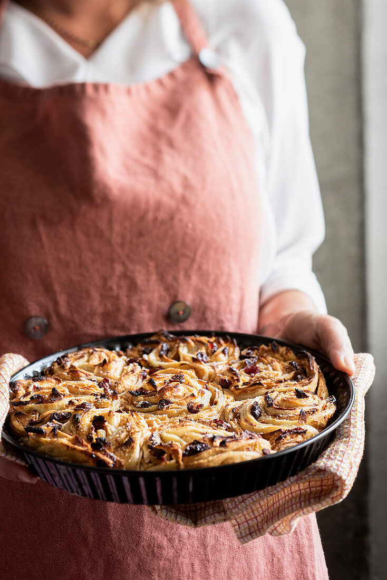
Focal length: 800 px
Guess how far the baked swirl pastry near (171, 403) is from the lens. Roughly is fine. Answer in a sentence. I'd say 64 centimeters.
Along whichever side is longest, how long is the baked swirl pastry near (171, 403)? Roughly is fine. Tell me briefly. Looks like 26 centimeters.
